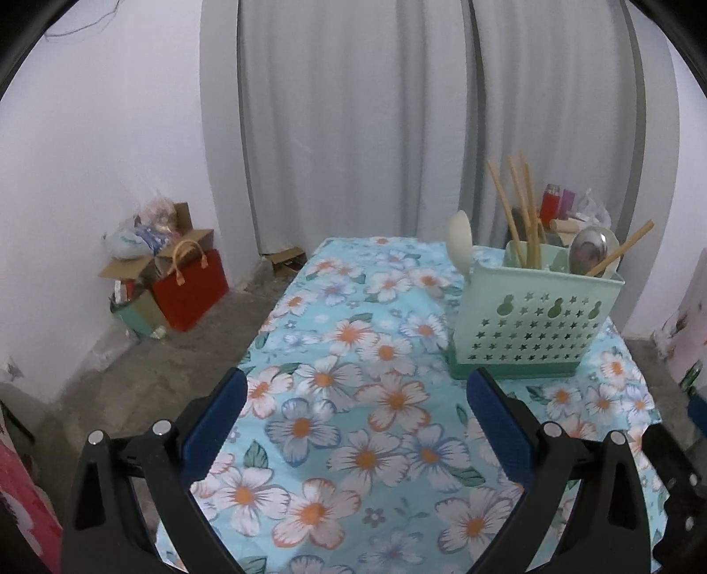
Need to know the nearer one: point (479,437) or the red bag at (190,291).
point (479,437)

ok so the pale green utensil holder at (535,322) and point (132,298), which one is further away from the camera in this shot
point (132,298)

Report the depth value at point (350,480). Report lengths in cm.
19.0cm

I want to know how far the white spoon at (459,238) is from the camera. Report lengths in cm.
22.8cm

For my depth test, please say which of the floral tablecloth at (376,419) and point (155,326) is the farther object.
point (155,326)

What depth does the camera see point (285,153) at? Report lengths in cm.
119.3cm

